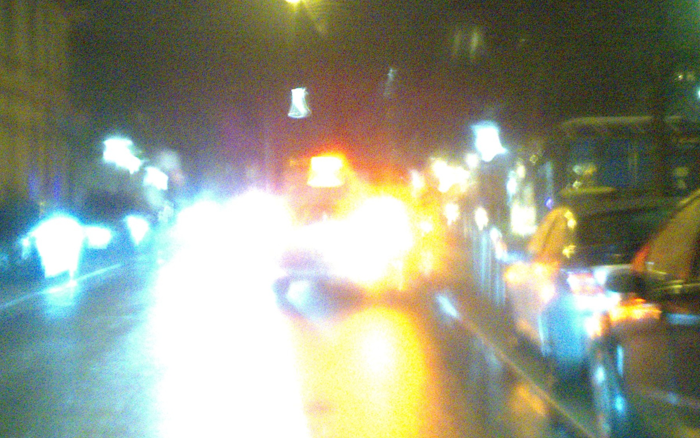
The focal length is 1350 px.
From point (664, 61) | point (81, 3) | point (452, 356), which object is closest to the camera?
point (452, 356)

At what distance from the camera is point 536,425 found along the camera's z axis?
9012 millimetres

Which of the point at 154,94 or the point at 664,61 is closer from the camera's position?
the point at 664,61

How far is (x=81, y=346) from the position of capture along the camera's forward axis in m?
13.6

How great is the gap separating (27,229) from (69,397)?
13924 millimetres

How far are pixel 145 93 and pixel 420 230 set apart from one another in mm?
47546

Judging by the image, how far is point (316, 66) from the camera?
6258 centimetres

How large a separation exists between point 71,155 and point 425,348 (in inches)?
1436

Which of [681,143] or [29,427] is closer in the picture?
[29,427]

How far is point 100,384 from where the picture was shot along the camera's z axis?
1050cm

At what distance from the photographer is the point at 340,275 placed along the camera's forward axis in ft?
60.2

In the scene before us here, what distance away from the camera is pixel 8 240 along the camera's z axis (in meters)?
23.2

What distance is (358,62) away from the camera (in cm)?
6084

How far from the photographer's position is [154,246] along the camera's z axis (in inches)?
1337

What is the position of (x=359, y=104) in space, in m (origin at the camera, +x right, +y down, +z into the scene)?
(0.46, -5.32, 63.41)

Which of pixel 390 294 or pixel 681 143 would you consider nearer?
pixel 390 294

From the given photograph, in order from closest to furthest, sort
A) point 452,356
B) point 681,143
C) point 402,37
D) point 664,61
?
point 452,356 → point 664,61 → point 681,143 → point 402,37

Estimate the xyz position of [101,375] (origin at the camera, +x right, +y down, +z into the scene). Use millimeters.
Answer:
(-2052, 1277, 11141)

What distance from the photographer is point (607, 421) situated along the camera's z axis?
7.74m

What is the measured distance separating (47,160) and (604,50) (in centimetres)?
2075

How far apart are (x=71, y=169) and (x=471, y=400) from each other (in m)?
39.6

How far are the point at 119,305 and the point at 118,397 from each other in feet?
27.1

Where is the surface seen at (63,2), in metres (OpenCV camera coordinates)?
(-9.84, -7.39, 46.36)
